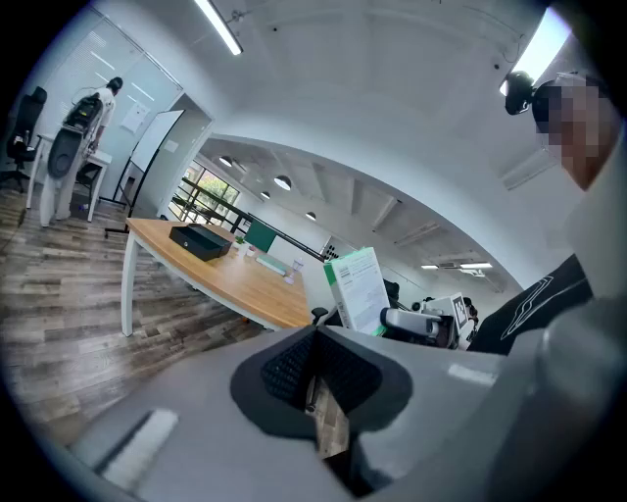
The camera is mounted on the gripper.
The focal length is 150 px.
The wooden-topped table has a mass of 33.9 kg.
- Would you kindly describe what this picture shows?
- A fisheye view from a gripper shows a bright room with a wooden-topped table, a white and green box, a person close by on the right with a blurred face, and another person near a glass wall in the background.
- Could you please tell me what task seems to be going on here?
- Gripping a white and green box
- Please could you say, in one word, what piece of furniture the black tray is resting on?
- Table
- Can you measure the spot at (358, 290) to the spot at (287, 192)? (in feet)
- 22.9 feet
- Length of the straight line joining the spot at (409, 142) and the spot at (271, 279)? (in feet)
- 7.6 feet
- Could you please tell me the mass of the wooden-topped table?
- 33.9 kg
